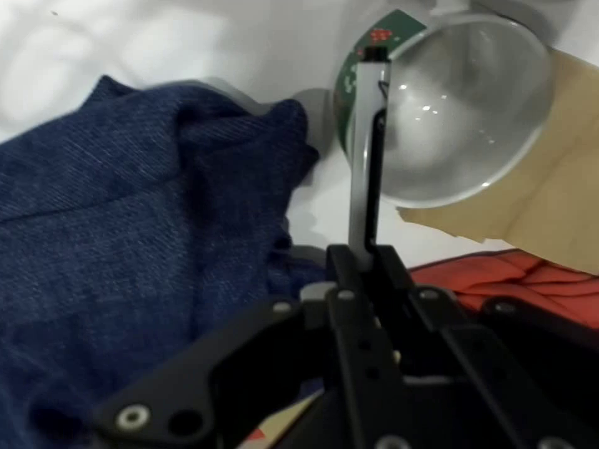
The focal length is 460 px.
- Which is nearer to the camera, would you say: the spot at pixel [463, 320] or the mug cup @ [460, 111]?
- the spot at pixel [463, 320]
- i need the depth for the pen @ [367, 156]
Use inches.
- about 6.2 inches
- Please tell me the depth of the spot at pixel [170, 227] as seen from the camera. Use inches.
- about 12.1 inches
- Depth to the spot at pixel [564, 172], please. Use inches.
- about 16.8 inches
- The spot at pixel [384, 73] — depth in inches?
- about 5.9 inches
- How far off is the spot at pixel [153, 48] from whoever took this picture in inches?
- about 11.7 inches
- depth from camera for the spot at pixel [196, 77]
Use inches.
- about 12.4 inches
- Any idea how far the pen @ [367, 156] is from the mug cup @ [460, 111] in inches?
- about 7.5 inches
